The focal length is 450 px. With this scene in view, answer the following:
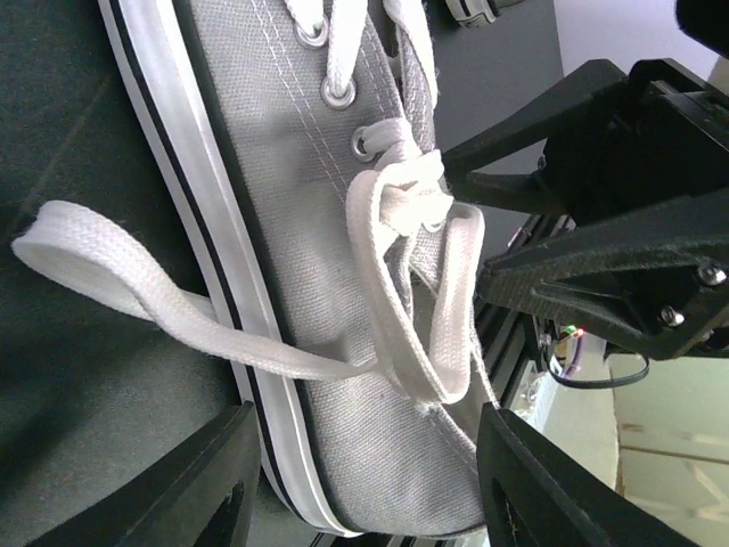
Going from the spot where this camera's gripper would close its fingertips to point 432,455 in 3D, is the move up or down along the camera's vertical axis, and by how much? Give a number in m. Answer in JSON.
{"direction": "down", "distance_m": 0.020}

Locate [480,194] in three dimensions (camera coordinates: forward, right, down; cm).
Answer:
(18.7, 4.8, -3.4)

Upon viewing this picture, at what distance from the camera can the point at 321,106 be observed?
12.1 centimetres

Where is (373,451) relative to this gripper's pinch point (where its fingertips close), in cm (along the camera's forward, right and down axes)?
(3.3, 0.2, 1.7)

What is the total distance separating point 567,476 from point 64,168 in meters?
0.117

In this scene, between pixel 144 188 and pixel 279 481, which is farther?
pixel 144 188

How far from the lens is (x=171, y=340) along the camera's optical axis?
4.71 inches

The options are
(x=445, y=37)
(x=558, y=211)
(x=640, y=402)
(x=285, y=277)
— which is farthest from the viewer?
(x=640, y=402)

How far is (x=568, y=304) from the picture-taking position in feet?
0.491

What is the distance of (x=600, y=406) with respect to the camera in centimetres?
66.7

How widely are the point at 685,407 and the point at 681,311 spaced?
2960 mm

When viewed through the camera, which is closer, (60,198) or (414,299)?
(60,198)

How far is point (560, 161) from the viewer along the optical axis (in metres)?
0.188

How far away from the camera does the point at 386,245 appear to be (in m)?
0.101

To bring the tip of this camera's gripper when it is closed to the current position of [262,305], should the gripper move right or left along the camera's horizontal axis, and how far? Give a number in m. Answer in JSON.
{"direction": "left", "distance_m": 0.027}

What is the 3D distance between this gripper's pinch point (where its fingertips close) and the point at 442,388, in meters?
0.019

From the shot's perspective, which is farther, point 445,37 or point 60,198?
point 445,37

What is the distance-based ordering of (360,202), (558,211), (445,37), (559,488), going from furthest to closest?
(445,37) → (558,211) → (360,202) → (559,488)

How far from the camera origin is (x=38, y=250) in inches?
3.51

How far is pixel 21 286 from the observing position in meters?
0.092

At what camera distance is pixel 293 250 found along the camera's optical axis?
116 mm

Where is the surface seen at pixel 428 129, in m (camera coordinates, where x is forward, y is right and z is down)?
(0.118, 0.017, -0.039)

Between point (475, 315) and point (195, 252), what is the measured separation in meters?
0.218

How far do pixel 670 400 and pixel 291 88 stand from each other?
9.989ft

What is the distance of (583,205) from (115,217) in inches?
7.27

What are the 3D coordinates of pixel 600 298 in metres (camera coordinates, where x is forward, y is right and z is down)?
(0.158, 0.084, 0.007)

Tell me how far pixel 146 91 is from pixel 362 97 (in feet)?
0.176
